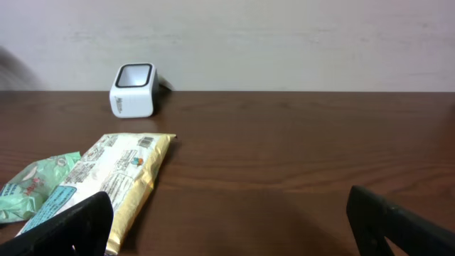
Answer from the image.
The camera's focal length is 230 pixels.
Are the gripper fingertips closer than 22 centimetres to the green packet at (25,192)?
no
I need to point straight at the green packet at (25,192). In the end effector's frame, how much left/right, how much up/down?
left: 24.0 centimetres, down: 11.3 centimetres
